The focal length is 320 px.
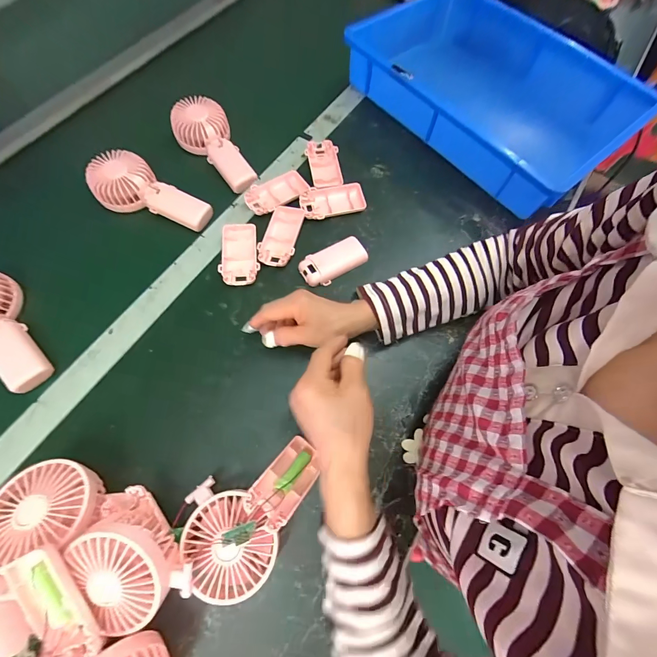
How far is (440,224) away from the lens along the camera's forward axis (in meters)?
0.499

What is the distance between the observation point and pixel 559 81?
2.274 feet

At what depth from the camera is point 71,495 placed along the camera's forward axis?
0.973 ft

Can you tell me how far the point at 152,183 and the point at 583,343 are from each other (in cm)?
56.4

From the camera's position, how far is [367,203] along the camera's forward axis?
49.8 centimetres

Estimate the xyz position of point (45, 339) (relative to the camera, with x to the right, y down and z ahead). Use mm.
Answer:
(-437, 17, 495)

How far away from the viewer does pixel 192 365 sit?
0.391 metres

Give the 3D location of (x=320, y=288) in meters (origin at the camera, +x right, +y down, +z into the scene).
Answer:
(-0.011, -0.055, 0.442)

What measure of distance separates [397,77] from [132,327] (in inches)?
21.70

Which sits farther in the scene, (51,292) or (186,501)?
(51,292)

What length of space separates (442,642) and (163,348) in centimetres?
64.8

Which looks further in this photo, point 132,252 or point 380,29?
point 380,29

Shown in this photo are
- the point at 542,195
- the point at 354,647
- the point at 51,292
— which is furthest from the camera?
the point at 51,292

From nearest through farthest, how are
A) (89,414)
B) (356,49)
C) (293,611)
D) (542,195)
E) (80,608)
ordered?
(80,608), (293,611), (89,414), (542,195), (356,49)

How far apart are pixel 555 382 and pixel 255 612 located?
0.343m

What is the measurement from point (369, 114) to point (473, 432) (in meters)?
0.581

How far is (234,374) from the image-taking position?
0.394 m

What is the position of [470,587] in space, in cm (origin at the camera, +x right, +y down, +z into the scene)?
(8.2, 15.0, 18.5)

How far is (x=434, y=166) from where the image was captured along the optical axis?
1.782 ft

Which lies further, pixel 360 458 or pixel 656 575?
pixel 360 458

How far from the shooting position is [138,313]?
424 millimetres

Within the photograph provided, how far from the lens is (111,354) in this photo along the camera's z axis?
400 mm

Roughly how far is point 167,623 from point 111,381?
254 mm
